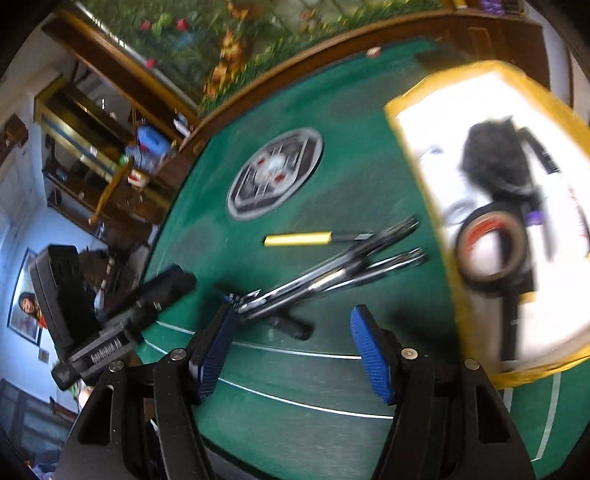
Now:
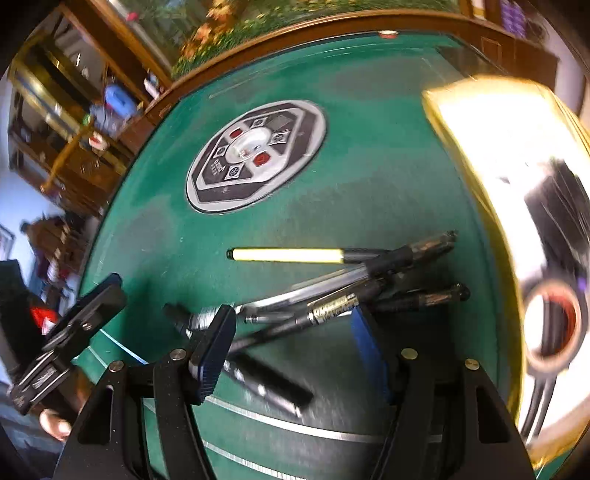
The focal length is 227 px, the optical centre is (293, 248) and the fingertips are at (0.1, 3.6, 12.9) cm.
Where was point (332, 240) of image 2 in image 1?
[327, 225]
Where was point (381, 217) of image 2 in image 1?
[361, 206]
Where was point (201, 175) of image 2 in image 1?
[237, 195]
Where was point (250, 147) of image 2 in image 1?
[272, 170]
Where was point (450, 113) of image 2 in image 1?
[403, 119]
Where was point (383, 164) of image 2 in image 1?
[364, 168]
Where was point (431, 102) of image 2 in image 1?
[389, 114]
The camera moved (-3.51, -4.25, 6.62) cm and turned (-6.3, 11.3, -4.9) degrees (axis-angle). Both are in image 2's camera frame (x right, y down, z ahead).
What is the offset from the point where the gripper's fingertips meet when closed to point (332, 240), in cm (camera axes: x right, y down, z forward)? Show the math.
In image 1: (327, 225)
Lens distortion: small
Corrected for the turn = (327, 225) rotated by (6.3, -11.3, 4.9) degrees = (285, 201)
Disparity in x = 285 - 332 = -47 px
Pixels from centre = 285 - 293 = -8 px
Depth = (focal length · move right - pixels from centre · move ahead) / disparity = (227 · (-3.51) - (-8) · 6.62) / (-47) = (-796.77 - (-52.96)) / (-47) = -743.81 / (-47) = 15.8 cm
Right of the camera = (x - centre x) · depth / focal length = (332 - 293) · 15.8 / 227 = 2.7 cm
Down from the camera = (y - centre y) · depth / focal length = (240 - 248) · 15.8 / 227 = -0.6 cm
From the fingertips = (right, down, depth) - fingertips = (2.7, -0.6, 15.8) - (0.1, 3.6, 12.9) = (2.6, -4.2, 2.9) cm
Between the fingers? no
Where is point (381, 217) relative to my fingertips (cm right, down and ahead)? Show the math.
In image 1: (361, 206)
Lens distortion: small
Corrected for the turn = (361, 206) rotated by (6.3, -11.3, 4.9) degrees = (320, 186)
Disparity in x = 320 - 381 = -61 px
Pixels from centre = 320 - 293 = 27 px
Depth = (focal length · move right - pixels from centre · move ahead) / disparity = (227 · (-3.51) - 27 · 6.62) / (-61) = (-796.77 - 178.74) / (-61) = -975.51 / (-61) = 16.0 cm
Right of the camera ≈ 6.6 cm
Down from the camera ≈ -2.3 cm
From the fingertips = (right, down, depth) - fingertips = (6.6, -2.3, 16.0) - (0.1, 3.6, 12.9) = (6.5, -5.9, 3.1) cm
Between the fingers? no
